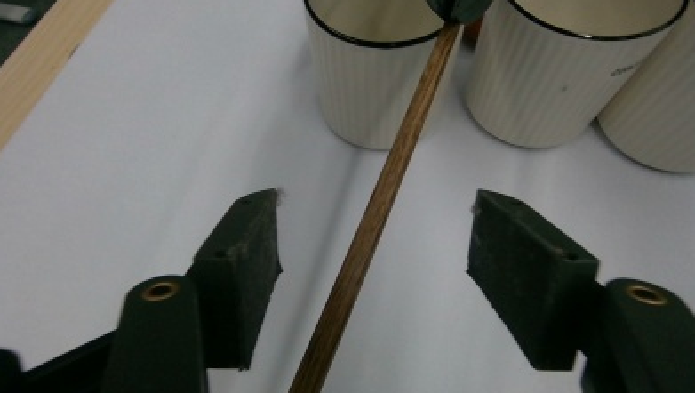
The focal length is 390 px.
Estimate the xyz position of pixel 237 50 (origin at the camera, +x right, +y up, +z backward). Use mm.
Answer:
(-93, 122, -320)

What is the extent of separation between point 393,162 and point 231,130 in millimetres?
196

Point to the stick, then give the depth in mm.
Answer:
(383, 200), 113 mm

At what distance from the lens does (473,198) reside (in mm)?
249

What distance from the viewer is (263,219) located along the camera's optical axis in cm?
8.7

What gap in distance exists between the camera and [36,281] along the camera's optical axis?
9.47 inches

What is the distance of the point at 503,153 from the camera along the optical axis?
0.261 m

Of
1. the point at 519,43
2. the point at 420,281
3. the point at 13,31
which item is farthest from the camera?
the point at 13,31

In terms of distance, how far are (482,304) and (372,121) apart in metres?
0.124

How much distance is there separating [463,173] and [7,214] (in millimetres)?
314

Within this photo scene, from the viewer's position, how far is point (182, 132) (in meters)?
0.285

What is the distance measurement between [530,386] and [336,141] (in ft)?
0.610

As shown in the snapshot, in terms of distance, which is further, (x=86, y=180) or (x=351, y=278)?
(x=86, y=180)

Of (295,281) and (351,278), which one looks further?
(295,281)

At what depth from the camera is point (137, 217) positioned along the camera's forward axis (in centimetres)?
25.6

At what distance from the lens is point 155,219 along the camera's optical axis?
255mm

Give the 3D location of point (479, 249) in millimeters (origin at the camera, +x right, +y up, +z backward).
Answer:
(33, -13, -98)

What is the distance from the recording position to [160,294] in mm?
67
